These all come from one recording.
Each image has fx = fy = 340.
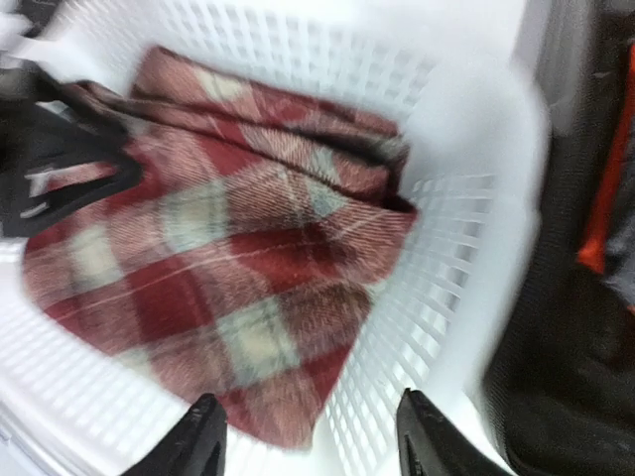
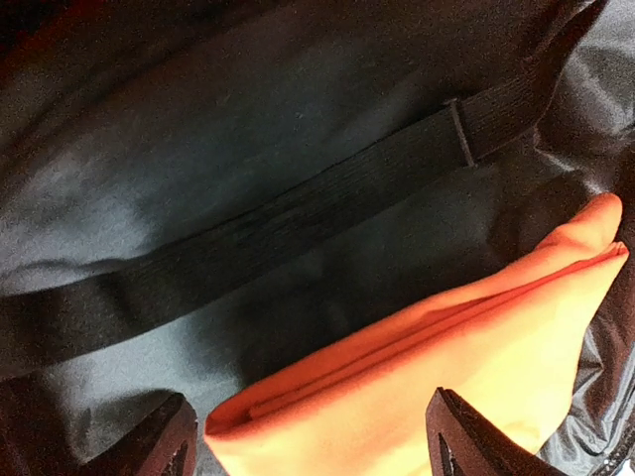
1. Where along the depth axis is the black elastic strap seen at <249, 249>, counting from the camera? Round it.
Looks like 12 cm.
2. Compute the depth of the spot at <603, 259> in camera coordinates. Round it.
Around 11 cm.
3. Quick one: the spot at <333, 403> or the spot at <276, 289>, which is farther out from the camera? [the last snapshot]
I think the spot at <276, 289>.
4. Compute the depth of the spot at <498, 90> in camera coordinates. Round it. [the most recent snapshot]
Roughly 10 cm from the viewpoint.
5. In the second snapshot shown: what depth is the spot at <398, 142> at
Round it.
The spot at <398, 142> sits about 12 cm away.
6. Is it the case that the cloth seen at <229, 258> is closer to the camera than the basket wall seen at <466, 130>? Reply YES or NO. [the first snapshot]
NO.
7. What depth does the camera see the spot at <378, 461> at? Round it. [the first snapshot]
Somewhere near 13 cm.
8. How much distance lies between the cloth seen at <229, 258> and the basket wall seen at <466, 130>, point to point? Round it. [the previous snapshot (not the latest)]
They're about 14 cm apart.
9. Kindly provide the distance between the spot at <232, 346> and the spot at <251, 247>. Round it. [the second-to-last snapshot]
Around 6 cm.
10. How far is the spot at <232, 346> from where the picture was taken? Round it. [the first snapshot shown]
Close to 19 cm.
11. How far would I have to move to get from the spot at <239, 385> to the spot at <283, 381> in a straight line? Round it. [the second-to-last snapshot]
It's about 3 cm.
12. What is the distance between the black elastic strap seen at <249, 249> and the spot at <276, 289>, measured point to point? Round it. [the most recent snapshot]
Roughly 2 cm.
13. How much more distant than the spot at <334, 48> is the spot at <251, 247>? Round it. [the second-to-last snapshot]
4 cm more distance.
